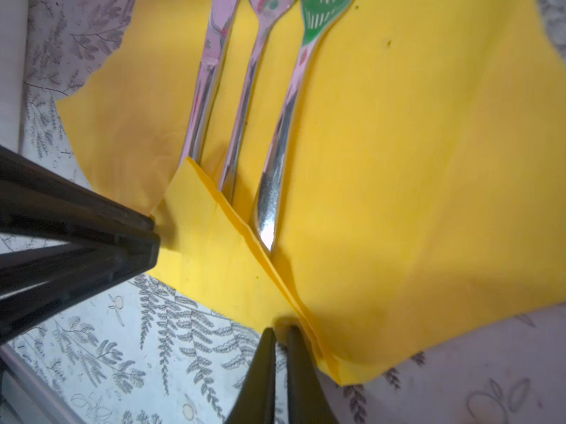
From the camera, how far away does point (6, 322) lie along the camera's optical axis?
0.246 ft

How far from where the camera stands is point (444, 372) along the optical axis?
7.7 cm

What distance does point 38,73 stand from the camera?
19.2 centimetres

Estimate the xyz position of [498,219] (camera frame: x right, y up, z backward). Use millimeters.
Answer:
(61, -2, -67)

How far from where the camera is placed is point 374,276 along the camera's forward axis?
0.262ft

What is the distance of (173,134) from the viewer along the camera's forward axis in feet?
0.40

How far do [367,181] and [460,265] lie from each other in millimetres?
36

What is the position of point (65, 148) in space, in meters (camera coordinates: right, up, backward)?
(-0.162, 0.045, -0.174)

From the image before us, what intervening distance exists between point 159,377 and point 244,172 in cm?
11.9

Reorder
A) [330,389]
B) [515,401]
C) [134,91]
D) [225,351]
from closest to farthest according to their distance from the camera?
1. [515,401]
2. [330,389]
3. [225,351]
4. [134,91]

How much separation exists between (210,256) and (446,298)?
8.7 centimetres

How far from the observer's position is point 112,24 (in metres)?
0.15

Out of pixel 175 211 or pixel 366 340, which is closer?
pixel 366 340

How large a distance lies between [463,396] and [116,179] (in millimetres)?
185

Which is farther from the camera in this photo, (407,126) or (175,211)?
(175,211)

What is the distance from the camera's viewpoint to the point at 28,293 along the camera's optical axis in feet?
0.27

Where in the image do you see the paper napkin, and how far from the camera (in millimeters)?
[423,184], 73 millimeters

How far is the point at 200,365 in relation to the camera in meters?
0.12
